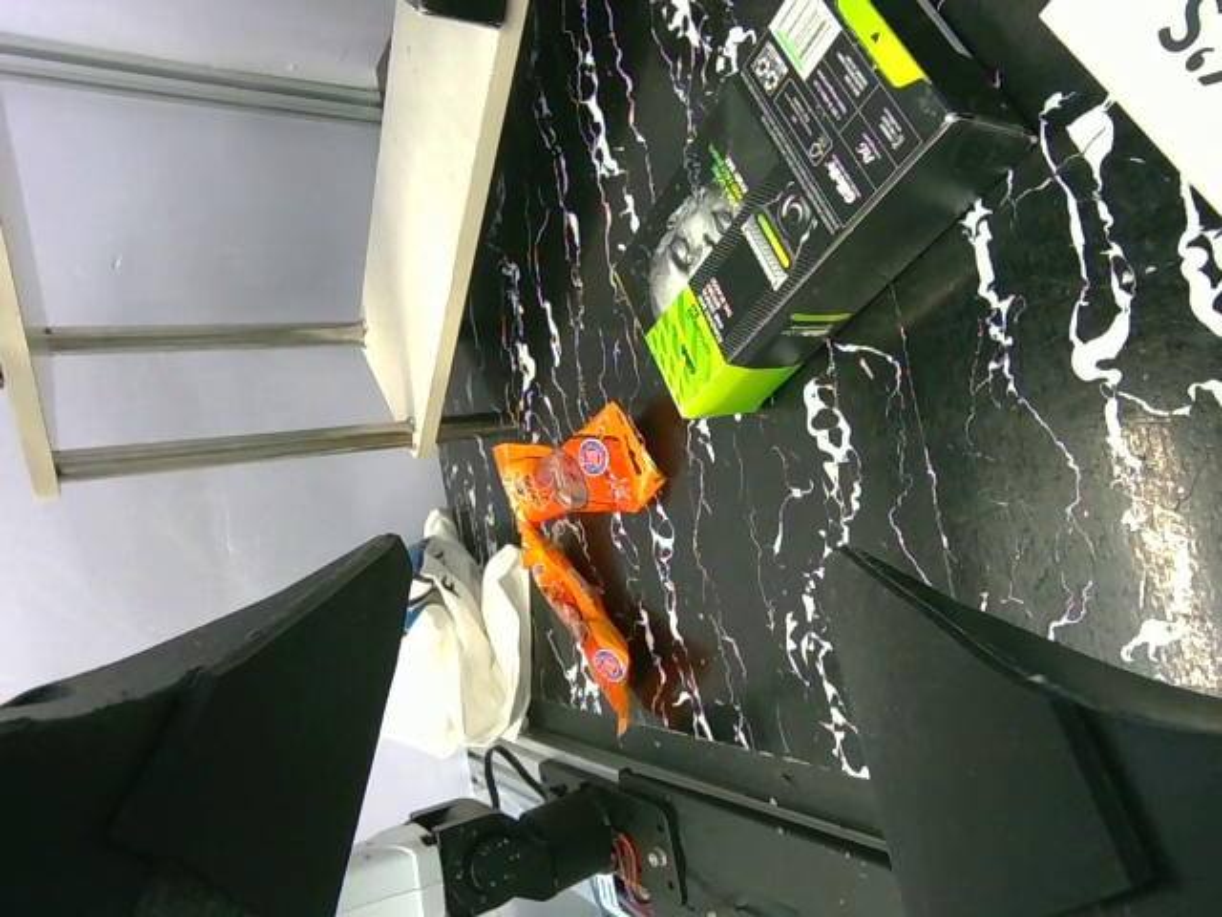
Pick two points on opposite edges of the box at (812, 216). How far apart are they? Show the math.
Physical size ≈ 10.8 cm
Endpoints: (713, 111), (881, 289)
Size in the image = √((881 − 713)² + (289 − 111)²) = 245 px
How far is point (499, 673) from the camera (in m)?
0.678
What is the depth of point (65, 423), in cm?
68.9
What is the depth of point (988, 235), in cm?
29.2
